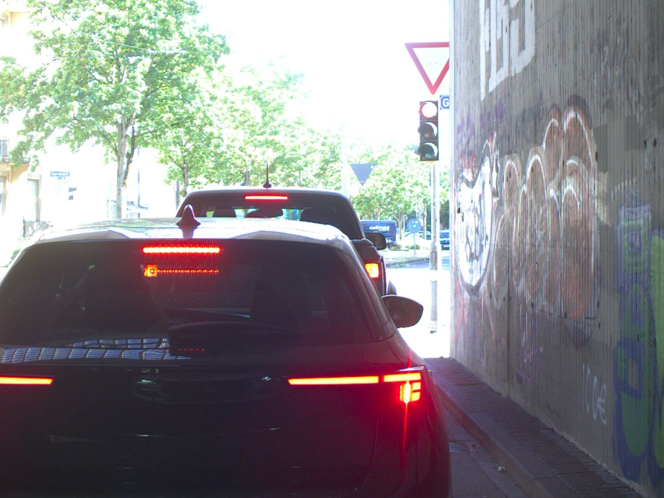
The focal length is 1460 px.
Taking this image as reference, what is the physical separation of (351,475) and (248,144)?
62.6 m

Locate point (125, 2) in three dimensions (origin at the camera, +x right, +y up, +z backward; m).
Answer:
(-7.80, 9.27, -55.13)

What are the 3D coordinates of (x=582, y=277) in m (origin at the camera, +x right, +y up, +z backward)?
(1.62, -0.18, -9.44)

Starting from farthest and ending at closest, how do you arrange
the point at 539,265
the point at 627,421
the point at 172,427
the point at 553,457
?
the point at 539,265 → the point at 553,457 → the point at 627,421 → the point at 172,427

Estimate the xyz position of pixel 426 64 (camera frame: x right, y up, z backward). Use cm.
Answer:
(125, 243, -1933)

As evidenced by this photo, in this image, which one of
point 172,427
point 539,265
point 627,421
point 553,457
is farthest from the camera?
point 539,265

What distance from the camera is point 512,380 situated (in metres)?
12.3

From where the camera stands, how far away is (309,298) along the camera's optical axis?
4.76 metres

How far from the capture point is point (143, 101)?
5350 cm

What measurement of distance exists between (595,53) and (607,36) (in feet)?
1.16

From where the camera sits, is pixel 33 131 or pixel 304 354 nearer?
pixel 304 354

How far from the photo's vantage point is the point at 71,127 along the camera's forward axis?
5809cm

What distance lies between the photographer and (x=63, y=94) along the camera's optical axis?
2201 inches

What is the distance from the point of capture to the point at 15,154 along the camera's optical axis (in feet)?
209

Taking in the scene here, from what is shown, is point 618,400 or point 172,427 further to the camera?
point 618,400

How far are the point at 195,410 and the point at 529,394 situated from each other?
24.8 feet

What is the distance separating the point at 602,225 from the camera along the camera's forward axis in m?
8.86

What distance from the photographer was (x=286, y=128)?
77540 mm

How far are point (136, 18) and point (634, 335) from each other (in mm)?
46566

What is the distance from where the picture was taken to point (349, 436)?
4.38m

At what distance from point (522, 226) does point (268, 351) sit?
749 centimetres

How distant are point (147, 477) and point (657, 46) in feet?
13.7
